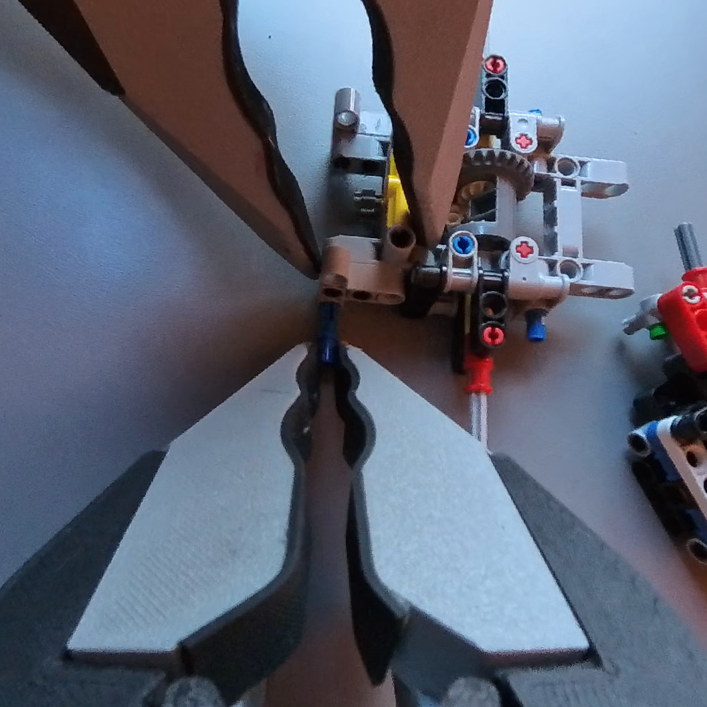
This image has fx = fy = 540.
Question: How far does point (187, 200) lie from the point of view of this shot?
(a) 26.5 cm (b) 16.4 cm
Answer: b

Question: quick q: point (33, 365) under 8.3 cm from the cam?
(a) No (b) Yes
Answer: a

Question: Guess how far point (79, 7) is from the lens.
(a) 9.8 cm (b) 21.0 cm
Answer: a

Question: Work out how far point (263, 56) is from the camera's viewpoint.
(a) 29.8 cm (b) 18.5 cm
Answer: b

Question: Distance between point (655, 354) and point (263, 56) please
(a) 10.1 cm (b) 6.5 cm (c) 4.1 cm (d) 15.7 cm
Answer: d

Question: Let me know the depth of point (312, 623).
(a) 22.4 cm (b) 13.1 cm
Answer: b

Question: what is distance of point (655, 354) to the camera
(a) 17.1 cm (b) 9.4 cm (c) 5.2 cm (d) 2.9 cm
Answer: a

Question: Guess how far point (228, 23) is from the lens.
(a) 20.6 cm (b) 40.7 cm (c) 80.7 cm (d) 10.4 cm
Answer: d

